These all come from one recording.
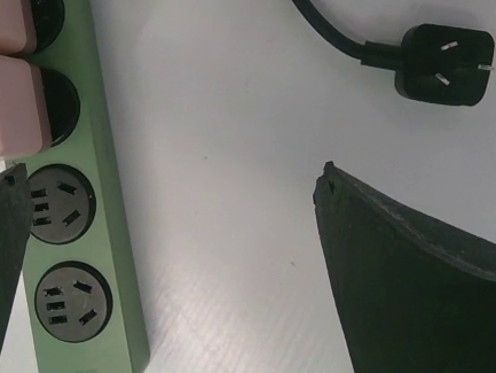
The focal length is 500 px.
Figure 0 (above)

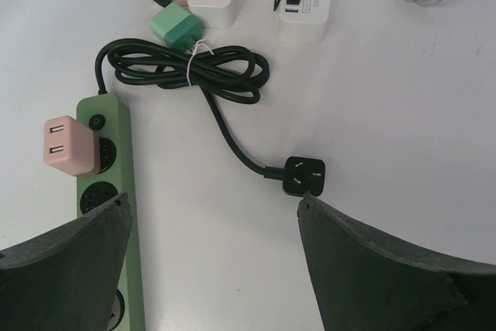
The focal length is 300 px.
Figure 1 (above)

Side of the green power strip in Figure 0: left.
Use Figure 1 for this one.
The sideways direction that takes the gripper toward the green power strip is left.
